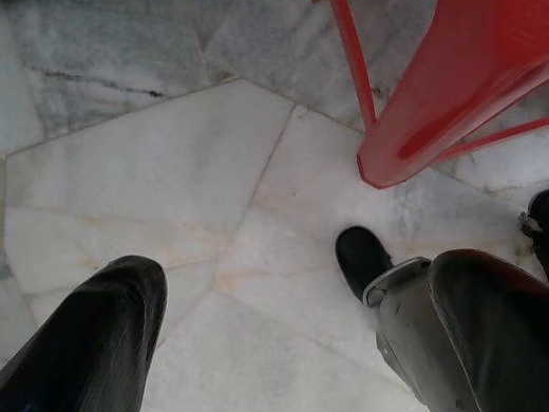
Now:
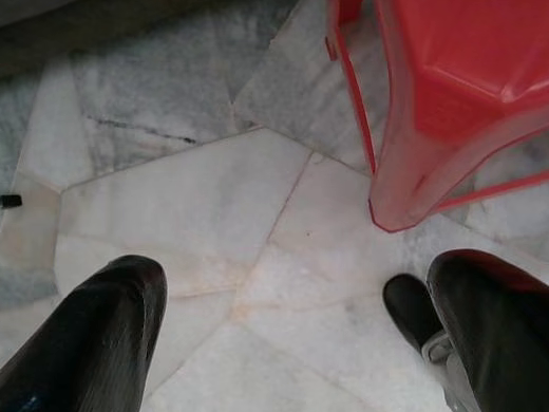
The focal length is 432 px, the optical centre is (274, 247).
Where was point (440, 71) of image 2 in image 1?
out of view
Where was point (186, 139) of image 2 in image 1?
[151, 93]
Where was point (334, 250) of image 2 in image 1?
[322, 210]
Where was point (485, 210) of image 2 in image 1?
[474, 162]
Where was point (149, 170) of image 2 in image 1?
[110, 130]
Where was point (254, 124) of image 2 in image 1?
[230, 74]
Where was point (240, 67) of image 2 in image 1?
[210, 9]
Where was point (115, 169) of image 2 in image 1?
[70, 129]
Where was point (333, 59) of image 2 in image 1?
[315, 0]
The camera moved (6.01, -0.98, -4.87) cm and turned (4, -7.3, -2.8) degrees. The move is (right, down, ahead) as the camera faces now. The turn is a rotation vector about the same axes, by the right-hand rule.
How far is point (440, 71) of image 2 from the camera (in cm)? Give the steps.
Same point in image 1: out of view, so can't triangulate
Depth by eye ≈ 23.2 cm
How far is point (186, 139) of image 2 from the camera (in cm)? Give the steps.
Same point in image 1: (151, 93)
Lens distortion: small
Corrected for the turn = (151, 93) rotated by (-4, 7.3, 2.8) degrees = (217, 126)
Parallax in x = 217 - 186 = 31 px
Pixels from centre = 217 - 274 = -57 px
Depth = (focal length × move right - pixels from centre × move ahead) / parallax = (432 × 6.01 - (-57) × (-4.87)) / 31 = (2596.32 - 277.59) / 31 = 2318.73 / 31 = 74.8 cm
